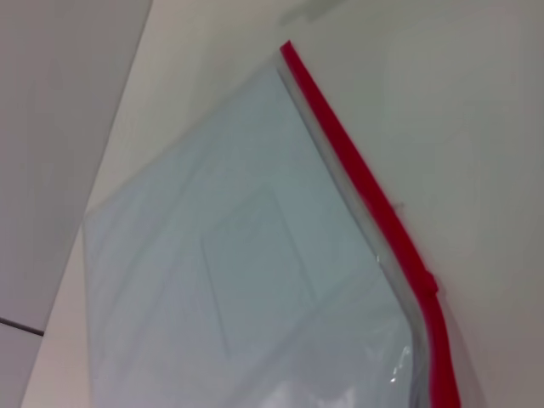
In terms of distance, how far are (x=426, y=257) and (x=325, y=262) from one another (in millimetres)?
51

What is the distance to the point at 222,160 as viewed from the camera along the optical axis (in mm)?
346

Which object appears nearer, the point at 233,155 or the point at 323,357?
the point at 323,357

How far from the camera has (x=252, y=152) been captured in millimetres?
329

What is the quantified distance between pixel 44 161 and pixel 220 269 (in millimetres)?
201

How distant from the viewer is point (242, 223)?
30.8 centimetres

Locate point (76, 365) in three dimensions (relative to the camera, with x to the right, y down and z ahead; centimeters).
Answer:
(-13.0, 11.0, 35.8)

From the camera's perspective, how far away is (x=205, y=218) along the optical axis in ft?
1.090

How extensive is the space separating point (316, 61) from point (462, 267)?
168mm

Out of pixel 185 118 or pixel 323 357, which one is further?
pixel 185 118

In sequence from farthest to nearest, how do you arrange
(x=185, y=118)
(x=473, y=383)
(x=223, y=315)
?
(x=185, y=118) > (x=223, y=315) > (x=473, y=383)

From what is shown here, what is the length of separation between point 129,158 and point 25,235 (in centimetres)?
9.8

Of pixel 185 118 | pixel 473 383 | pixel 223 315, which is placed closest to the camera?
pixel 473 383

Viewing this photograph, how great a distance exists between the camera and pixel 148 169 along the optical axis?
0.401 meters

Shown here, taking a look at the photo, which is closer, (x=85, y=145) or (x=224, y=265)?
(x=224, y=265)

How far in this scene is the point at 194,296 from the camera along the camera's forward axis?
31.0 cm

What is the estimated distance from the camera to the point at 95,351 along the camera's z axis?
13.80 inches

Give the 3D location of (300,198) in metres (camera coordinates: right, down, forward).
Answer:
(0.019, -0.004, 0.287)

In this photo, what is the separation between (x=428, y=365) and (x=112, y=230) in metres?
0.269

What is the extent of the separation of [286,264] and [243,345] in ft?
0.155

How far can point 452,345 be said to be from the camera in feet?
0.677

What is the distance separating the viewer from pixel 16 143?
40.0cm

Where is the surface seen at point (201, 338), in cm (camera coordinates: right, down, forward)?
(-3.7, 7.5, 29.2)
